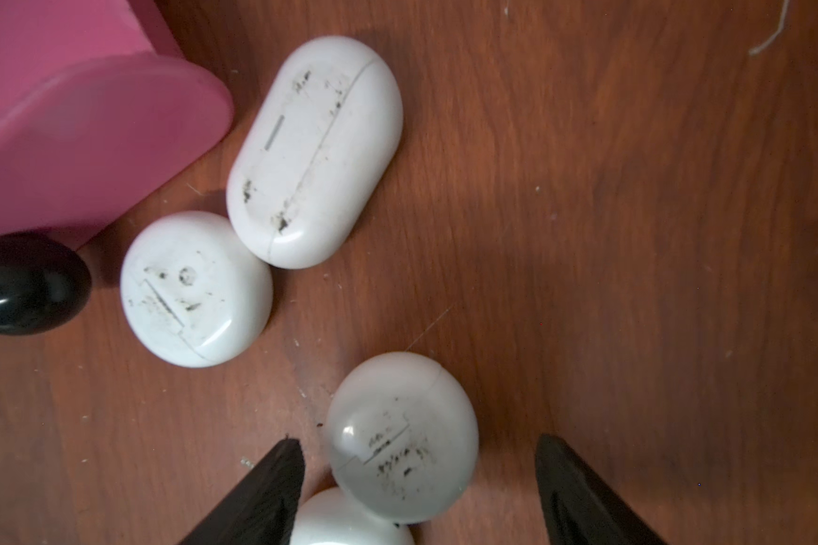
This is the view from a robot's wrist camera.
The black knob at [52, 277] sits 128 mm from the gripper's fingertips.
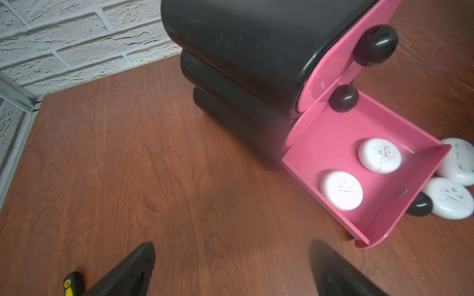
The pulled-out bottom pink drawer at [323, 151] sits 228 mm from the gripper's fingertips.
